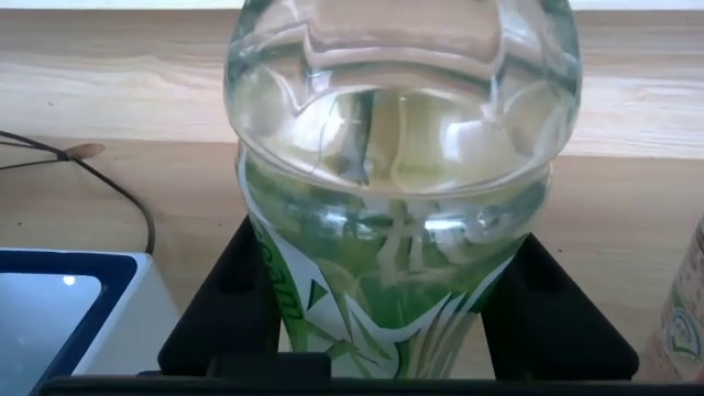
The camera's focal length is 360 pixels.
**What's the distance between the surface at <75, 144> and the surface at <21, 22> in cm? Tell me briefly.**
Straight line: 14.4 cm.

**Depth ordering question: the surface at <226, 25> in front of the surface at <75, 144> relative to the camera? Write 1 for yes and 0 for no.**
1

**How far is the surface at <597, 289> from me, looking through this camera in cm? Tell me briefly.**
About 24.8 cm.

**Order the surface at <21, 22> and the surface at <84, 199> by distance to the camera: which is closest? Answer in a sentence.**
The surface at <84, 199> is closest.

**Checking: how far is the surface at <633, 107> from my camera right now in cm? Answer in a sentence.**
The surface at <633, 107> sits about 37.8 cm away.

